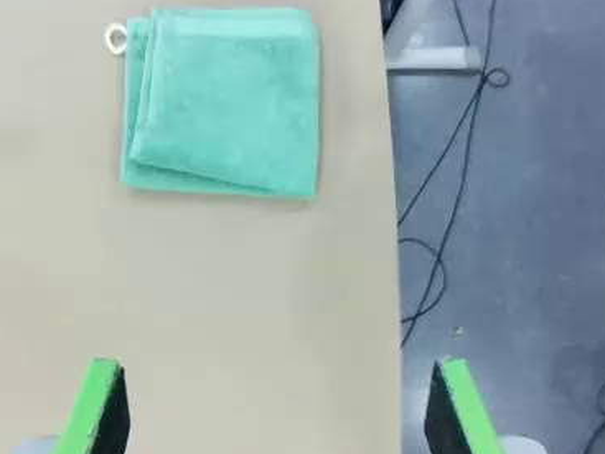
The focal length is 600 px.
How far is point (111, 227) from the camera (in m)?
0.55
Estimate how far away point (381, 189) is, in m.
0.56
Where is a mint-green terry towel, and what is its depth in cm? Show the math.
Position in the image: (220, 99)
Edges: (126, 97), (318, 104)
Span in pixels = √((318 − 126)² + (104 − 97)²) = 192 px
Actual span ≈ 18.3 cm
Distance from the camera = focal length × actual span / span in pixels = 600 × 18.3 / 192 = 57.2 cm
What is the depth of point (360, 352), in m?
0.54
